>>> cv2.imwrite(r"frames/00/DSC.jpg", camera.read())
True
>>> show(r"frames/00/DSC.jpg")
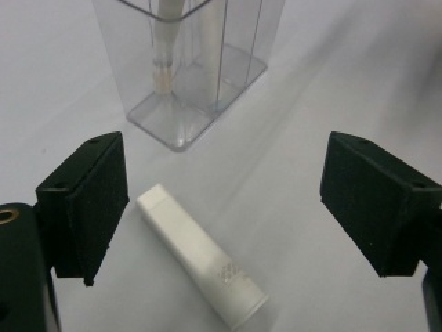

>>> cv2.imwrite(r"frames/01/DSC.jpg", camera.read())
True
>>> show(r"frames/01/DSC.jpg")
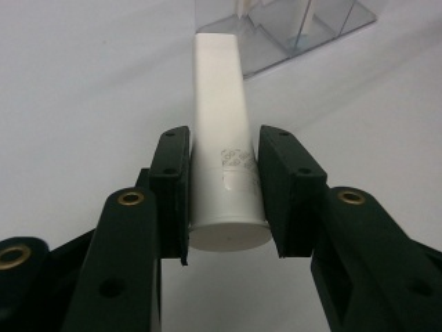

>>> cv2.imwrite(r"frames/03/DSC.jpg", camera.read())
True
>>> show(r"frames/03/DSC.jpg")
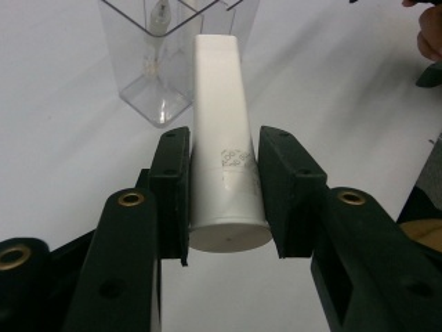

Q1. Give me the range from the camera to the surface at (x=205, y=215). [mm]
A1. 86

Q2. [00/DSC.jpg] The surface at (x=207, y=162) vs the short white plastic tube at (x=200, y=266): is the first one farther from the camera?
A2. yes

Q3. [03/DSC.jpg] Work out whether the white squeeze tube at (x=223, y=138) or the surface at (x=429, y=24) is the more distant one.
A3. surface at (x=429, y=24)

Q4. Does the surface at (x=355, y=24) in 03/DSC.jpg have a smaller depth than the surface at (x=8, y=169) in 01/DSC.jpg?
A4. no

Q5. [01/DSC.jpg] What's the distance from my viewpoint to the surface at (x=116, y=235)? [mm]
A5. 60

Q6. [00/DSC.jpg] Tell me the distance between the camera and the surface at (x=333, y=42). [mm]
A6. 302

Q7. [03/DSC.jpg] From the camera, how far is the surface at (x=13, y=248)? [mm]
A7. 58

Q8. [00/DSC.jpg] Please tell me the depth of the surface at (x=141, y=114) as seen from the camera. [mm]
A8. 211

